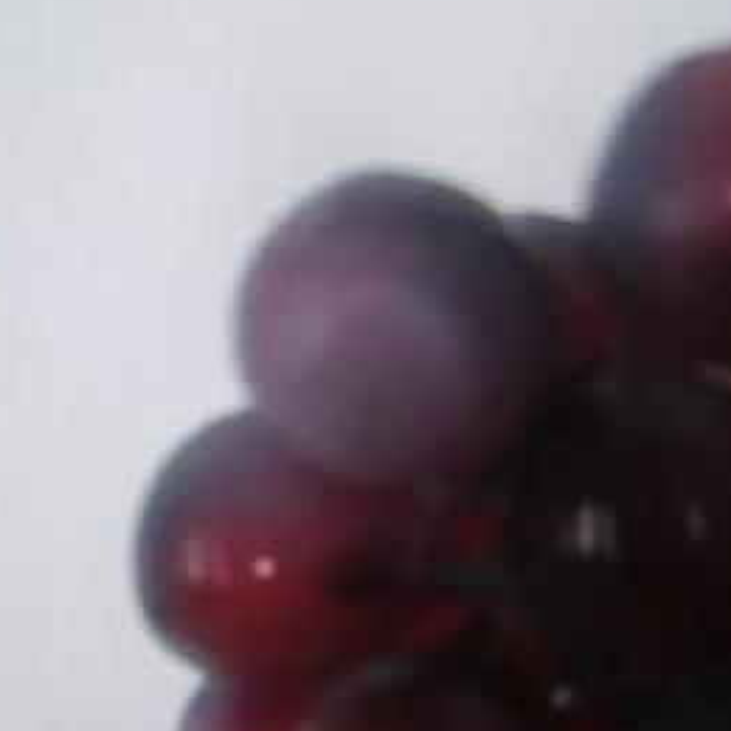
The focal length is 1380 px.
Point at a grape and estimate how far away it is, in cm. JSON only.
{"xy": [400, 330], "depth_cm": 8.2}
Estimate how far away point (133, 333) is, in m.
0.129
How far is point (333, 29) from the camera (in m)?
0.124
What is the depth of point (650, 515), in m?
0.086
